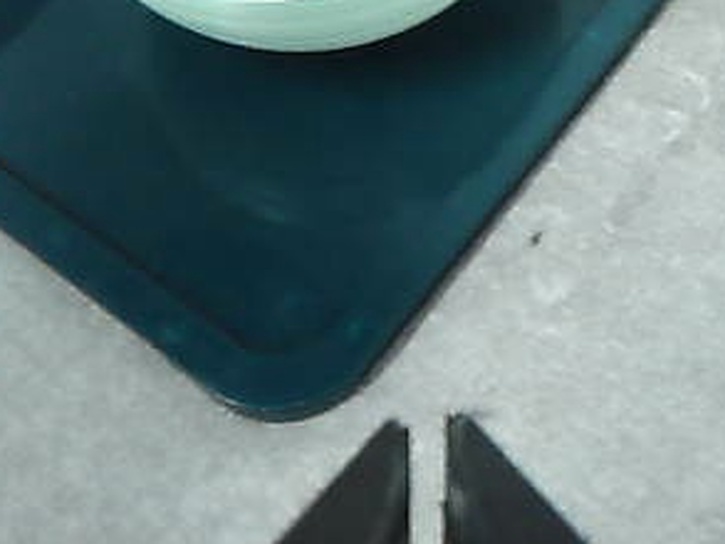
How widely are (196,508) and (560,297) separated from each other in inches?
3.75

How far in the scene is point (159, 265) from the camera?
0.28m

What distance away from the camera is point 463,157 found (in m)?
0.28

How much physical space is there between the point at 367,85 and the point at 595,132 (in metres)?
0.06

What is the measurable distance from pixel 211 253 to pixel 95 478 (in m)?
0.06

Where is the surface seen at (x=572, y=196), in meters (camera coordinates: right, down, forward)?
(0.052, -0.018, 0.272)

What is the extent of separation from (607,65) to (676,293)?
6.1 cm

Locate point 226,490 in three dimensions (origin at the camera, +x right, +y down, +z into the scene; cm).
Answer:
(-3.0, 4.9, 25.6)

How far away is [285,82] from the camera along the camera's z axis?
29.2 cm

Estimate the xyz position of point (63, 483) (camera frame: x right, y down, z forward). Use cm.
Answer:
(-6.7, 4.7, 26.2)

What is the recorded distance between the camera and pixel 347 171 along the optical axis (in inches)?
10.97

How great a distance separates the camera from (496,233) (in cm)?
27.1

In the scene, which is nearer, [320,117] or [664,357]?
[664,357]

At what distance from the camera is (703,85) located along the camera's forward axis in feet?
0.92

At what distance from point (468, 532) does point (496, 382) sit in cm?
16.0

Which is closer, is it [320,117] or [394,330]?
[394,330]

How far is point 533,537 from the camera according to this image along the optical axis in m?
0.10

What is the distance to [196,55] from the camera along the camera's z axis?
29.8cm

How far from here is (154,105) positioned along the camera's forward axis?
0.29 metres

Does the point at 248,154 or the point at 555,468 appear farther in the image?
the point at 248,154

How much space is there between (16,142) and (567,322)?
0.15 m
